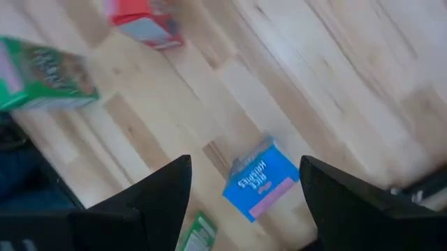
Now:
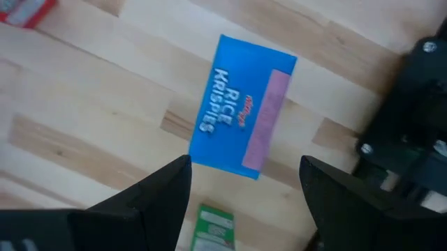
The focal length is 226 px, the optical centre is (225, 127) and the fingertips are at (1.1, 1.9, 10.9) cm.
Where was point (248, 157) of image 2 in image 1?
[254, 209]
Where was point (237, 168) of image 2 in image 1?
[245, 211]
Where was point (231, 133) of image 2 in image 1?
[254, 194]
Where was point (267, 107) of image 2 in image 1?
[276, 192]
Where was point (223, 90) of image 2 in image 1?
[259, 172]
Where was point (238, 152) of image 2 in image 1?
[250, 204]
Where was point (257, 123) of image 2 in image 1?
[267, 196]
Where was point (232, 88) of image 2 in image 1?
[264, 174]
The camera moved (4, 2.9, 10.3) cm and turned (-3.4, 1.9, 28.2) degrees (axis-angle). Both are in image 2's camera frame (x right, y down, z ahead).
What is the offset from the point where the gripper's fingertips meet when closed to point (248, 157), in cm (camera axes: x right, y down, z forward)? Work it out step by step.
Same point in image 1: (254, 209)
Lens distortion: small
With the camera's turn undone = (254, 209) rotated by (3.4, -1.9, -28.2) degrees = (278, 173)
Disparity in x = 278 − 248 = 30 px
Pixels from centre = 278 − 225 = 53 px
Depth = (focal length × move right − pixels from centre × move ahead) / disparity = (226 × 4 − 53 × 10.3) / 30 = (904 − 545.9) / 30 = 358.1 / 30 = 11.9 cm
Right of the camera = (x − centre x) × depth / focal length = (248 − 225) × 11.9 / 226 = 1.2 cm
Down from the camera = (y − centre y) × depth / focal length = (157 − 127) × 11.9 / 226 = 1.6 cm
From the fingertips = (right, down, depth) − fingertips = (1.2, 1.6, 11.9) − (1.1, 1.9, 10.9) = (0.1, -0.3, 1.0) cm
Would the fingertips close on that exact spot? maybe
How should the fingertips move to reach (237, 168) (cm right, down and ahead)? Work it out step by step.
Same point in image 1: (245, 211)
Lens distortion: small
With the camera's turn undone = (245, 211) rotated by (3.4, -1.9, -28.2) degrees = (271, 179)
Disparity in x = 271 − 237 = 34 px
Pixels from centre = 271 − 225 = 46 px
Depth = (focal length × move right − pixels from centre × move ahead) / disparity = (226 × 4 − 46 × 10.3) / 34 = (904 − 473.8) / 34 = 430.2 / 34 = 12.7 cm
Right of the camera = (x − centre x) × depth / focal length = (237 − 225) × 12.7 / 226 = 0.7 cm
Down from the camera = (y − centre y) × depth / focal length = (168 − 127) × 12.7 / 226 = 2.3 cm
From the fingertips = (right, down, depth) − fingertips = (0.7, 2.3, 12.7) − (1.1, 1.9, 10.9) = (-0.4, 0.4, 1.8) cm
Would the fingertips close on that exact spot? maybe
